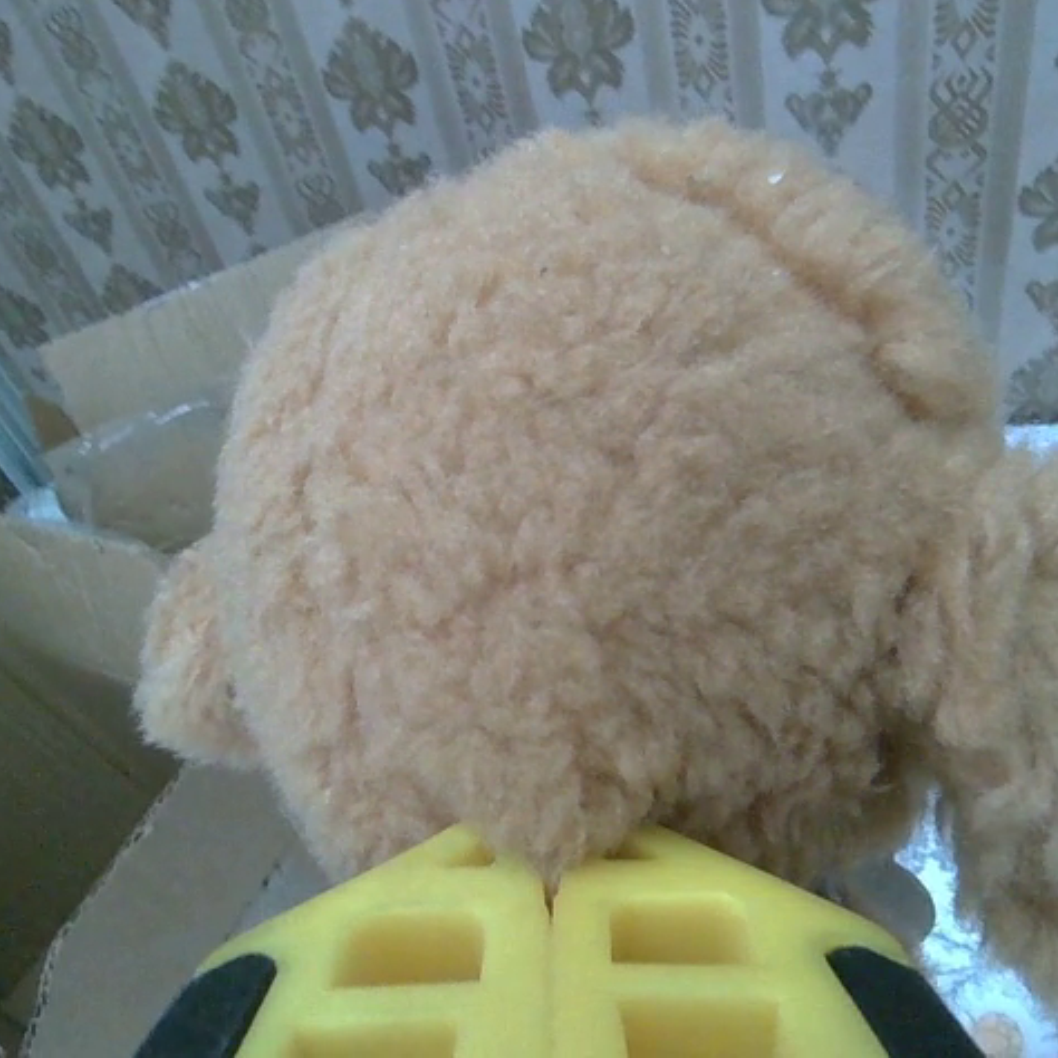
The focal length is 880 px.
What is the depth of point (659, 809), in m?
0.078
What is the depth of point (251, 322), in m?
0.553
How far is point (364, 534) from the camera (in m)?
0.082
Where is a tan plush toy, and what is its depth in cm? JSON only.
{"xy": [628, 512], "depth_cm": 7.6}
